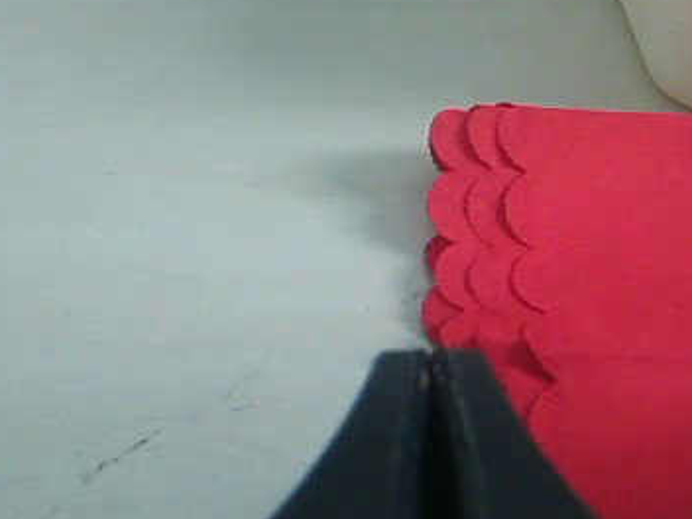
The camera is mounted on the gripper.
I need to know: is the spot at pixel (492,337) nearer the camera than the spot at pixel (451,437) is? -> Nope.
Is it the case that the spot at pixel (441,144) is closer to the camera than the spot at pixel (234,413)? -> Nope.
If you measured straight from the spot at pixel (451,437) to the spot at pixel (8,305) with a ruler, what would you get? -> Approximately 33.1 cm.
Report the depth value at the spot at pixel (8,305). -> Approximately 39.5 cm.
